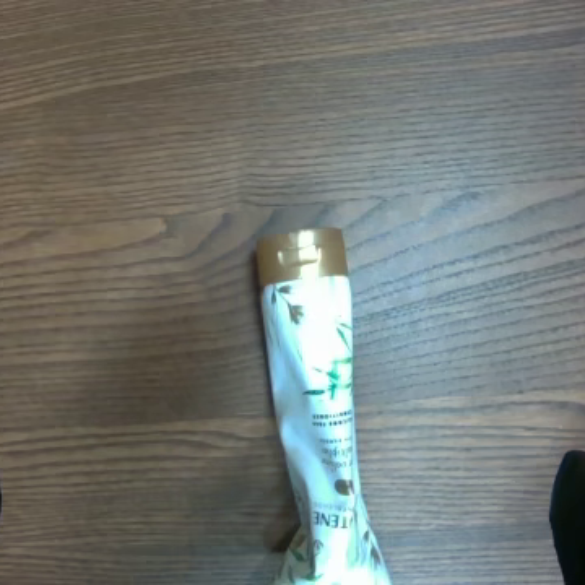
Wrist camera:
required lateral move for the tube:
Right
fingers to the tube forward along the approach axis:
0.100 m
